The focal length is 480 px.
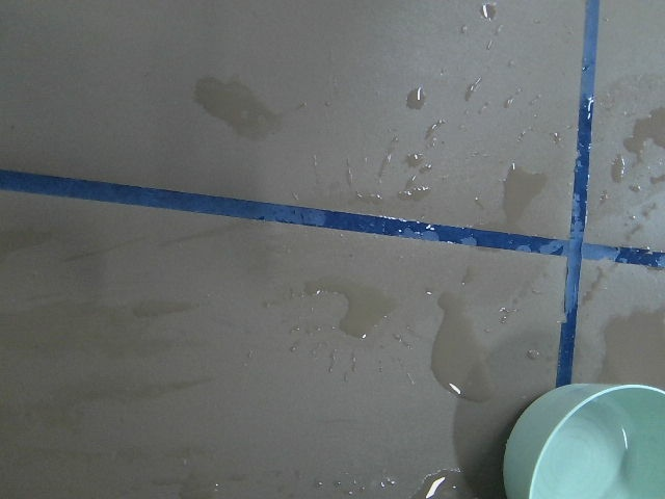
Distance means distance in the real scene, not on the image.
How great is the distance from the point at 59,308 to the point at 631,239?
0.341 meters

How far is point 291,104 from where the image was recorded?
268mm

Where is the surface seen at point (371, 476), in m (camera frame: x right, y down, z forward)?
(0.022, 0.129, 0.278)

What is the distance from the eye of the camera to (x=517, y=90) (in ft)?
0.973

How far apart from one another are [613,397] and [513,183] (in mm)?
140

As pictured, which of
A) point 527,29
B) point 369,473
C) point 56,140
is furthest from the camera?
point 527,29

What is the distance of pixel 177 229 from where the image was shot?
0.255 meters

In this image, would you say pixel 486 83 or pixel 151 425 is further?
pixel 486 83

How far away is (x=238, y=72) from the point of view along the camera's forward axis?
0.262m

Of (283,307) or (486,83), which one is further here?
(486,83)

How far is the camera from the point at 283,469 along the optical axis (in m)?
0.267

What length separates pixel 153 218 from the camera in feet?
0.830

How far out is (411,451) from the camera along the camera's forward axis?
0.928 feet

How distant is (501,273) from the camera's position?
0.966ft

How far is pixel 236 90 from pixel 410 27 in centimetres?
10.9

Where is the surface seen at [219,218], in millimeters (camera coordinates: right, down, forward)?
(-61, -18, 260)

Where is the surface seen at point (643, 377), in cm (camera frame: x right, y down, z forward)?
(20.4, 8.2, 31.6)

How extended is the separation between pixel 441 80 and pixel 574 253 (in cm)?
13.6

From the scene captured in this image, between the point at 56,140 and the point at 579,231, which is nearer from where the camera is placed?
the point at 56,140

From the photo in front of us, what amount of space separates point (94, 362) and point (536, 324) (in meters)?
0.254

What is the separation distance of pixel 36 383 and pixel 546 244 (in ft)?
0.970

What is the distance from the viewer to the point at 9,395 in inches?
9.40

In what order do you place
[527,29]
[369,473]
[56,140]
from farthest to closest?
[527,29] > [369,473] > [56,140]
